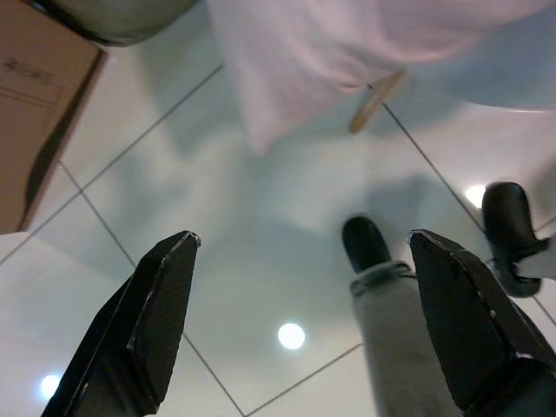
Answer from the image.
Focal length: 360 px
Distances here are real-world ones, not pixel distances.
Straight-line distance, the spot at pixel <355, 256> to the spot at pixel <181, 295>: 57.1 cm.
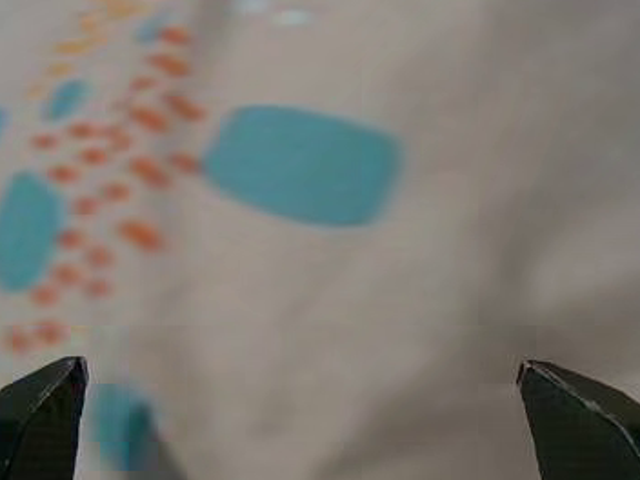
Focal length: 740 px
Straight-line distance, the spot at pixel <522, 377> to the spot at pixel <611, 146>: 5.8 cm.
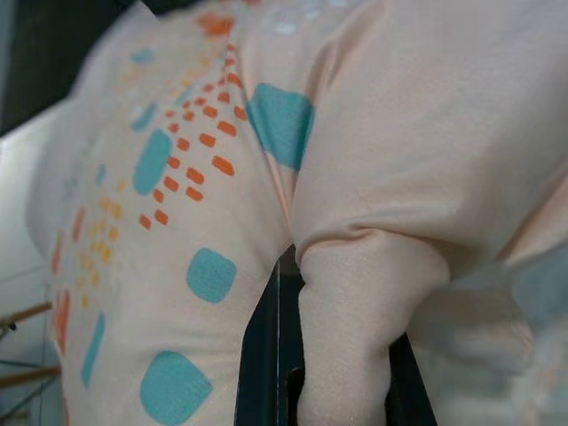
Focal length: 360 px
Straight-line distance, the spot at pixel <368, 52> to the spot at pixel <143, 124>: 10.9 cm.
